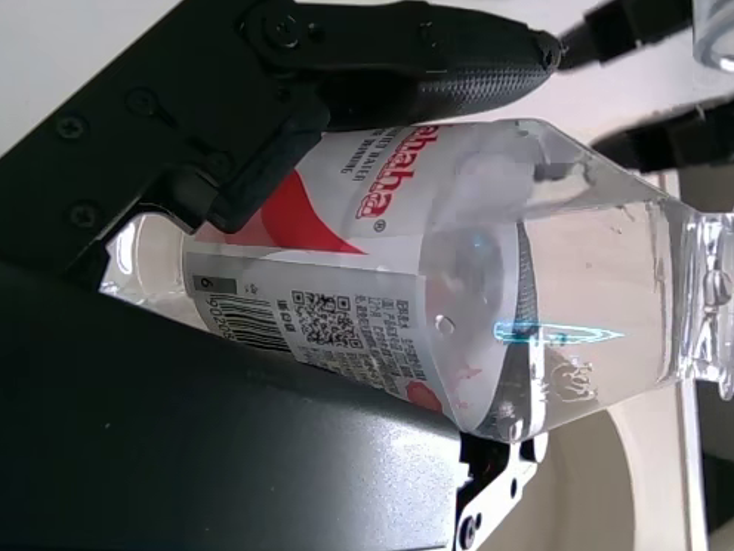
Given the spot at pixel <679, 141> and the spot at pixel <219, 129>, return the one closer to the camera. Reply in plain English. Looking at the spot at pixel <679, 141> and the spot at pixel <219, 129>, the camera sits closer to the spot at pixel <219, 129>.
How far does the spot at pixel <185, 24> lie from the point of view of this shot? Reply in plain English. The spot at pixel <185, 24> sits 8.0 cm from the camera.
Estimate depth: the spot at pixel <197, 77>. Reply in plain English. The camera's distance to the spot at pixel <197, 77> comes out to 7.9 cm.
